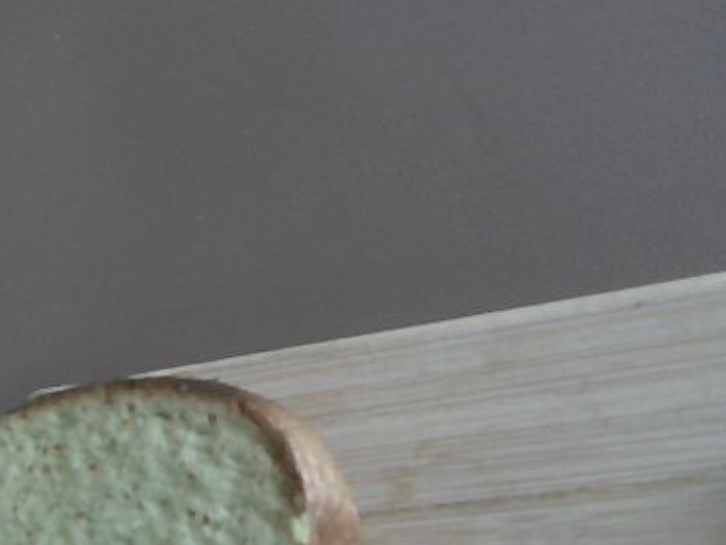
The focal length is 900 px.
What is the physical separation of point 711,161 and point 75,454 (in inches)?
5.87

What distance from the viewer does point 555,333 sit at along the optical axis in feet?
0.633

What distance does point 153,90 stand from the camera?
238mm

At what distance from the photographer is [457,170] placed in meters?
0.218

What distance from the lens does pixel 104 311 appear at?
232 millimetres

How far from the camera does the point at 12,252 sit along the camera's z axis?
240 millimetres

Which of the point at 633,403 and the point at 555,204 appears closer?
the point at 633,403

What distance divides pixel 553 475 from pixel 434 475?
24 mm

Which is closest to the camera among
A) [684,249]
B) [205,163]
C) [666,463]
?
[666,463]

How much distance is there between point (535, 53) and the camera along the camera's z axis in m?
0.219

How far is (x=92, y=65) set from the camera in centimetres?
24.3

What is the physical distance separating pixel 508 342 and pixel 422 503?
0.126 feet

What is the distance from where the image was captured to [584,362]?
19.1 cm

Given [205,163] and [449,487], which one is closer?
[449,487]

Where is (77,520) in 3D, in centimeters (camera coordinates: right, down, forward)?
(-5.4, 4.7, 16.7)

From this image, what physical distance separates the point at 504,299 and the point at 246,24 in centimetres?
9.8

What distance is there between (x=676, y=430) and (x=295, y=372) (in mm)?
80

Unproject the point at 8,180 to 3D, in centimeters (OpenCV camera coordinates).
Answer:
(-9.9, -2.6, 24.4)

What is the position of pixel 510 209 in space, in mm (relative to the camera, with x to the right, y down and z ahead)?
(34, -15, 214)

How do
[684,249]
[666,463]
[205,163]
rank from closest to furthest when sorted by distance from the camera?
1. [666,463]
2. [684,249]
3. [205,163]

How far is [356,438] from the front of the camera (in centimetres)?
19.9

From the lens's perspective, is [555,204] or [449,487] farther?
[555,204]

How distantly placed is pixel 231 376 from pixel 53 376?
0.053 metres
